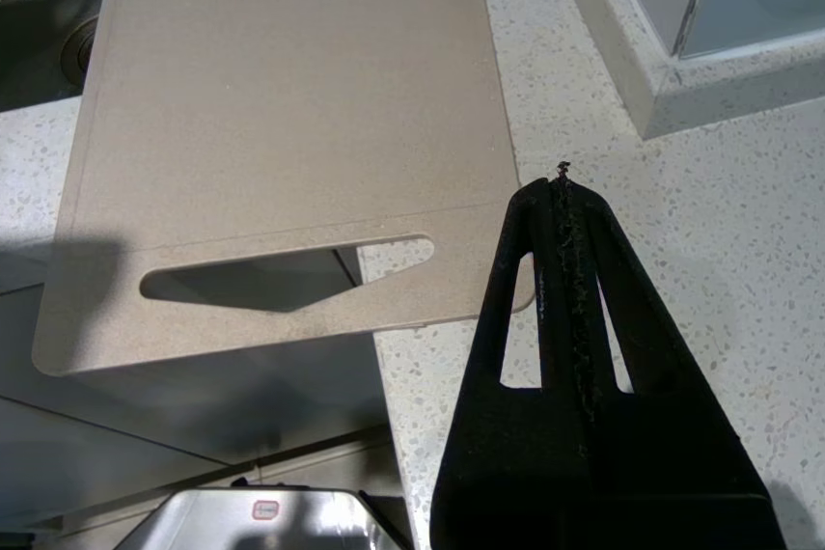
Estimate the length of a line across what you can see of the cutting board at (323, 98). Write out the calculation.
Real span ~ 25.0 cm
Endpoints: (75, 132), (499, 74)
Span in the image = sqrt((499 - 75)**2 + (132 - 74)**2) = 428 px
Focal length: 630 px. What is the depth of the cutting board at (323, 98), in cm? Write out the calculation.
Distance = focal length * real span / span in the image = 630 * 25.0 / 428 = 36.8 cm
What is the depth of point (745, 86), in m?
0.33
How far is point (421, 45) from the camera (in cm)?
38.4
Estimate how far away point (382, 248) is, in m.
0.33
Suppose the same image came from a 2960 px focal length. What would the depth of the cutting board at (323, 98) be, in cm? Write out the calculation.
Distance = focal length * real span / span in the image = 2960 * 25.0 / 428 = 172.9 cm
